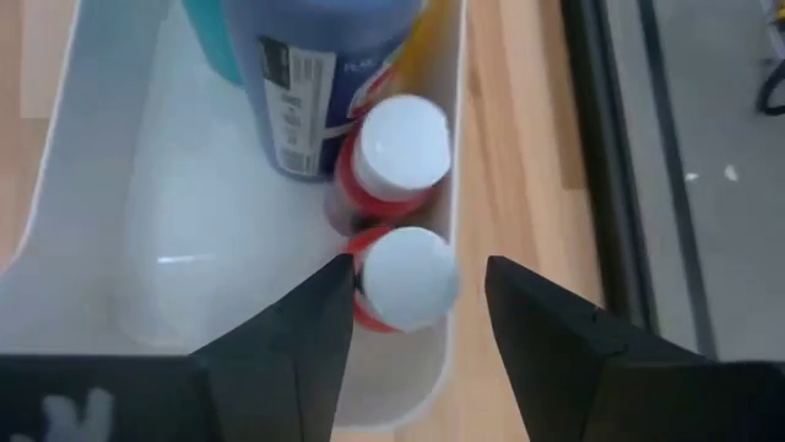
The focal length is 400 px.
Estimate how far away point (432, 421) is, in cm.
20.5
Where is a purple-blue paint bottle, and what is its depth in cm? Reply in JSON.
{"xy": [312, 73], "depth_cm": 10.0}
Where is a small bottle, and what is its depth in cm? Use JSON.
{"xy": [405, 257], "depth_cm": 10.4}
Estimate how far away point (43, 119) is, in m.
0.185
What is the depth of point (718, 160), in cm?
138.0
